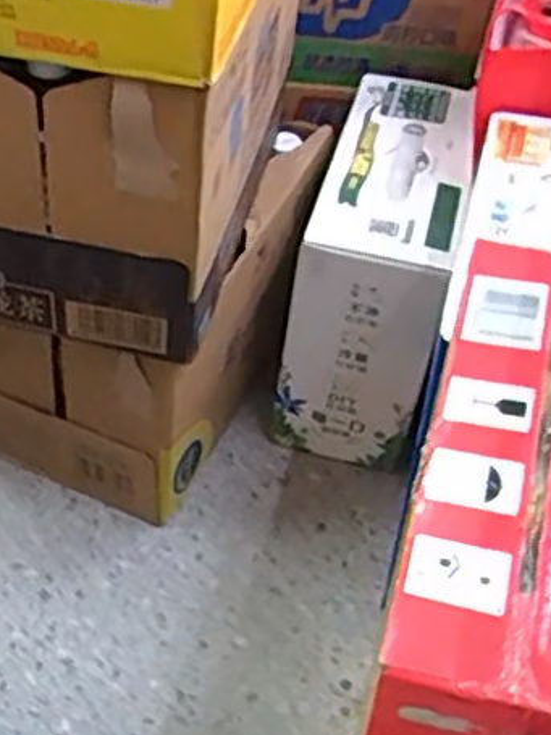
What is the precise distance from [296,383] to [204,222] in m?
0.288

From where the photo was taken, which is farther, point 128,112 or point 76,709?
point 76,709

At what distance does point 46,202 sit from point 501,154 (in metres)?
0.345

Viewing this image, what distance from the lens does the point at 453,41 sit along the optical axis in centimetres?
93.1

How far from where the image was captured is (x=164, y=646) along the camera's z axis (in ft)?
2.495

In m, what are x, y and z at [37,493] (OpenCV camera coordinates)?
(-0.216, 0.115, 0.849)

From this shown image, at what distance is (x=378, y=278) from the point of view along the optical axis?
76.3 cm

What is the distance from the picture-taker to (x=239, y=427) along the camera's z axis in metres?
0.938

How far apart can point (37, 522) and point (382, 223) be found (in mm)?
388

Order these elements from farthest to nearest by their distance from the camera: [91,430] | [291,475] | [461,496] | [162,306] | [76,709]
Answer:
[291,475] → [91,430] → [76,709] → [162,306] → [461,496]

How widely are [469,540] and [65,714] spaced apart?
449 millimetres

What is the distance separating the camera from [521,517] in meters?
0.400

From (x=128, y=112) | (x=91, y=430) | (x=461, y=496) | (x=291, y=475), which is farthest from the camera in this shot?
(x=291, y=475)

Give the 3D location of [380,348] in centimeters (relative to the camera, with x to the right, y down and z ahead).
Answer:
(8.5, -1.5, 81.2)

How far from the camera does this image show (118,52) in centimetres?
51.7

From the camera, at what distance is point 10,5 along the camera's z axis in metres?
0.510

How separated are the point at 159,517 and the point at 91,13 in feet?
1.486

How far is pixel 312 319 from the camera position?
0.809 metres

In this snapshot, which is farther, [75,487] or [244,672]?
[75,487]

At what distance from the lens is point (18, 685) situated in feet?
2.376

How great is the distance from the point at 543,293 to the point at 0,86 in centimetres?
32.3

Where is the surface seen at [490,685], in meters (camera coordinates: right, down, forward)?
(0.076, 0.114, 0.346)
